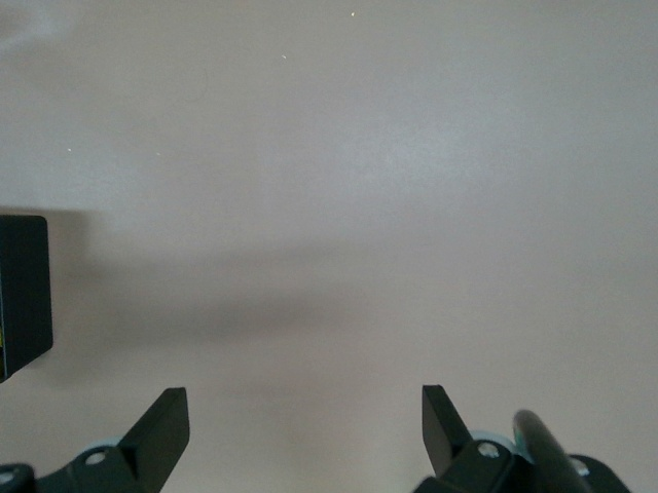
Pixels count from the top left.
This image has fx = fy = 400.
The camera sees the point at 191,224 at a depth of 623 mm.
The point at 601,97 sits 568 mm from the camera.
The point at 599,124 sits 574 mm from the camera.
The z-distance from the camera to the point at 303,454 is 669 mm.
The estimated distance from the point at 599,124 to the point at 601,97 is 39 mm.
The Euclidean distance from the point at 303,454 to the point at 191,224 measures 426 mm.
The point at 175,264 sits 633 mm from the camera.
